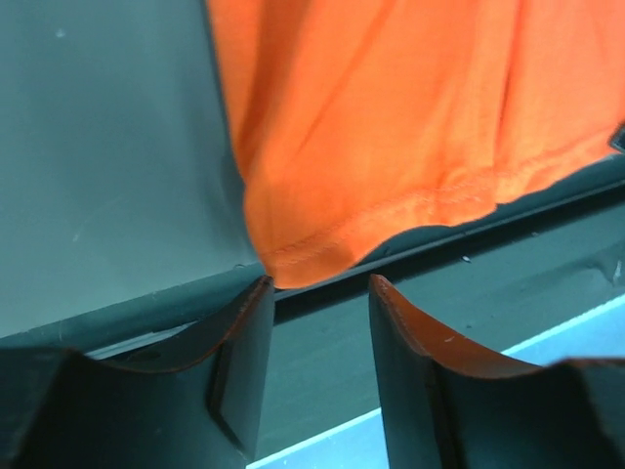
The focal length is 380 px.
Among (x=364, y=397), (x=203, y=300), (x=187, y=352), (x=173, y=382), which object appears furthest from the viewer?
(x=364, y=397)

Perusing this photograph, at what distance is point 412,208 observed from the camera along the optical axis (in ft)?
0.543

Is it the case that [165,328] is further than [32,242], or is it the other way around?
[165,328]

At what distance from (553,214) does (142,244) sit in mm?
242

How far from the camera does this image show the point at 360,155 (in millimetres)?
143

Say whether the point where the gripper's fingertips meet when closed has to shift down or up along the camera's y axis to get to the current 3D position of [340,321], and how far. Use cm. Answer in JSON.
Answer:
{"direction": "down", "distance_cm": 2.7}

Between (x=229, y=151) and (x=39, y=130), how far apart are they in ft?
0.174

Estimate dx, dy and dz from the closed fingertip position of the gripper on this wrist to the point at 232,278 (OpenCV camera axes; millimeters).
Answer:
(-37, 0, 15)

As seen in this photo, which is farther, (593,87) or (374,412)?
(374,412)

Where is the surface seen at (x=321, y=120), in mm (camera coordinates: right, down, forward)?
(1, -39, 130)

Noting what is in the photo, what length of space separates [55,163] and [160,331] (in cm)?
8.4

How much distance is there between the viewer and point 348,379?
236 millimetres

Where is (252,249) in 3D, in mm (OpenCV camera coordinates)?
(-27, 6, 157)

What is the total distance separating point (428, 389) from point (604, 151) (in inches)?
8.04

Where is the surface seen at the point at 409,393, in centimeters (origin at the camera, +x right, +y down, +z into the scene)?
(1.9, 3.3, 7.9)

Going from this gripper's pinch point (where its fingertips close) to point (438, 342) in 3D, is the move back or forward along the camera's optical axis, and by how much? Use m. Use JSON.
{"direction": "back", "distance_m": 0.064}

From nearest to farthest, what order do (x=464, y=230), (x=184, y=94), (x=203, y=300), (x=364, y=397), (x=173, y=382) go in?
(x=173, y=382) < (x=184, y=94) < (x=203, y=300) < (x=464, y=230) < (x=364, y=397)

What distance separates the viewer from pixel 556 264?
26.5 centimetres

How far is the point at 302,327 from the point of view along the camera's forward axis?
0.638 feet

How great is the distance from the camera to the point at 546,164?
0.186 metres

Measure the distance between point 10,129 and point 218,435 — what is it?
0.317 feet

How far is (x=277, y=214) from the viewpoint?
14.0cm

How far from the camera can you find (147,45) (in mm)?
103

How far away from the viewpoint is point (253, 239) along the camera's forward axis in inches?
5.62

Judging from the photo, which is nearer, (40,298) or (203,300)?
(40,298)

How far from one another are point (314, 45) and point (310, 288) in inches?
4.68

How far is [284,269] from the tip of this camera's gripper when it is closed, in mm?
15
